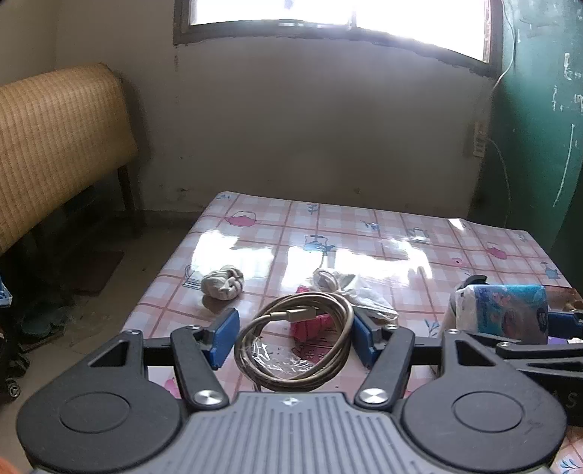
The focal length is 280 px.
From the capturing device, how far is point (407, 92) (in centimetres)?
97.3

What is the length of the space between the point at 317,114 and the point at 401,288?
0.86 m

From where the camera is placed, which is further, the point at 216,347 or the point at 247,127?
the point at 247,127

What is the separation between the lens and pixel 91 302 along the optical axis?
85.9 cm

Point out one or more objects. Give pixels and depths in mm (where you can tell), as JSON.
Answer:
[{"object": "grey balled sock", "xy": [222, 286], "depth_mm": 365}, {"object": "coiled beige cable", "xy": [298, 315]}, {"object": "wicker bench", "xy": [50, 144]}, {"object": "pink rolled cloth", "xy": [313, 328], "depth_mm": 324}, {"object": "white crumpled cloth", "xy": [346, 290]}, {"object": "pink checked table", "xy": [369, 234], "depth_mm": 548}]

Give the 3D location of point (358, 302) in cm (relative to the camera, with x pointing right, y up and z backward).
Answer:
(8.6, -8.3, -34.2)

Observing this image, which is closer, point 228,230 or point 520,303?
point 520,303

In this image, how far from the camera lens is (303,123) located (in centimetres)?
107.6

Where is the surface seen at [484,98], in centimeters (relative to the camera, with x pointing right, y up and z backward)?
(87.0, 64.0, -92.8)

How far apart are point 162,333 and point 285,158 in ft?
3.17

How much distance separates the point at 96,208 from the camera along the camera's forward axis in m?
1.24

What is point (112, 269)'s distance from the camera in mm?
1012

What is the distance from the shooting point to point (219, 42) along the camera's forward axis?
0.90 m

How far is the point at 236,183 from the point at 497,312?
118.9 cm

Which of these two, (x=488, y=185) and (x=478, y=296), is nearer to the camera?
(x=478, y=296)

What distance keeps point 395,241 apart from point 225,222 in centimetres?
34.7

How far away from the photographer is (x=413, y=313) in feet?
1.23

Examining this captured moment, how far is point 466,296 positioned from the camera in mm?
141
